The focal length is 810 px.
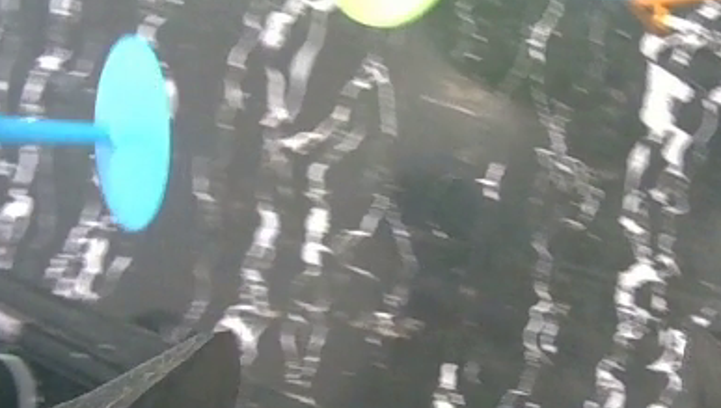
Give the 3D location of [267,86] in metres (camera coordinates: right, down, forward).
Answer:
(-0.049, -0.063, 0.456)

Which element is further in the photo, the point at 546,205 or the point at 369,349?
the point at 369,349

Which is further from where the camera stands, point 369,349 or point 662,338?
point 369,349

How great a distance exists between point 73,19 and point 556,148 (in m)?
0.355

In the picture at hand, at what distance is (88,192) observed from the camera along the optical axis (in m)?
0.533

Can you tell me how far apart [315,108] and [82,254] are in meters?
0.195

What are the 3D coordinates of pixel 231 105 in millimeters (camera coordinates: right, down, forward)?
(-70, -55, 470)

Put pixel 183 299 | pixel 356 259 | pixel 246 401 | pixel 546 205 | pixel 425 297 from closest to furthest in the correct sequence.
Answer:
pixel 546 205, pixel 425 297, pixel 356 259, pixel 246 401, pixel 183 299

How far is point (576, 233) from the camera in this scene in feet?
1.122

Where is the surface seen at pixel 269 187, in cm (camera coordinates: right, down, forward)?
(-4.7, -0.8, 44.7)

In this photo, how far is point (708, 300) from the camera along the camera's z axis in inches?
12.04

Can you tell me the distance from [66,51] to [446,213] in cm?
31.1

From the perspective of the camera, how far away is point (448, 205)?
0.381m

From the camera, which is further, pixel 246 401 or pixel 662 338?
pixel 246 401

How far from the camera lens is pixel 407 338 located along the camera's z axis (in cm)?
38.6

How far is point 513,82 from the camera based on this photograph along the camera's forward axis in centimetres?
36.8

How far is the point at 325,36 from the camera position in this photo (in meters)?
0.436

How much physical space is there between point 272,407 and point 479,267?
0.466 ft

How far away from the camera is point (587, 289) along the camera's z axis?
336 mm

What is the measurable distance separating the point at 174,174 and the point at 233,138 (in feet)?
0.161

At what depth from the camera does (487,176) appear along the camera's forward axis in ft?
1.216

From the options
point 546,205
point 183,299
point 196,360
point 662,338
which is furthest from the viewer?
point 183,299

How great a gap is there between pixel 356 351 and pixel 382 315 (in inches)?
0.92
